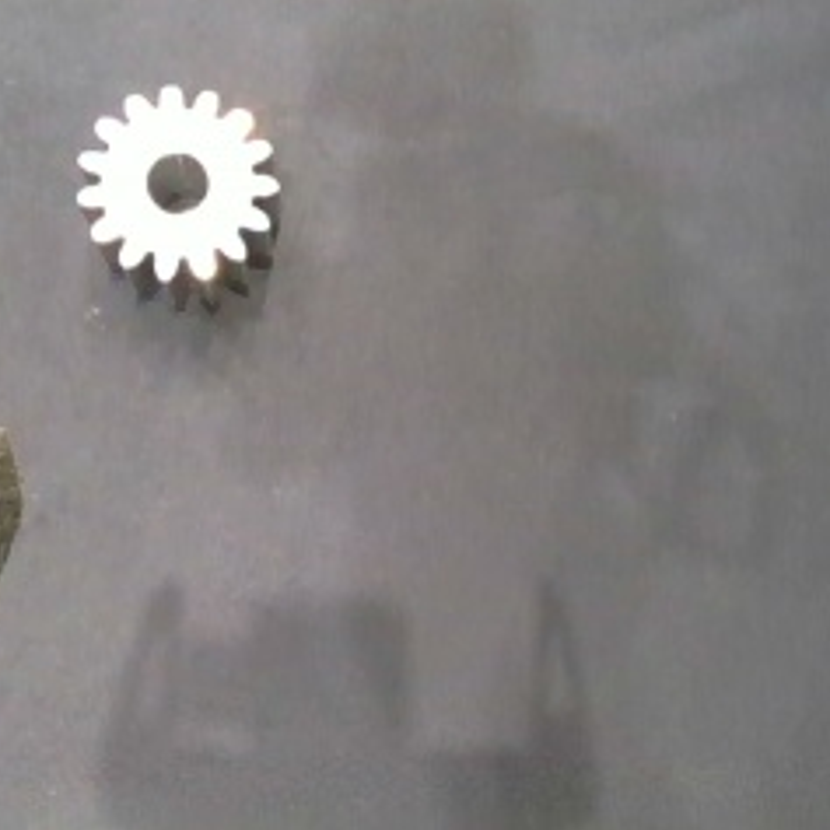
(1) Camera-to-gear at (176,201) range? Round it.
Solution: ~30 cm
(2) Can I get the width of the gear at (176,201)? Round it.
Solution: ~5 cm
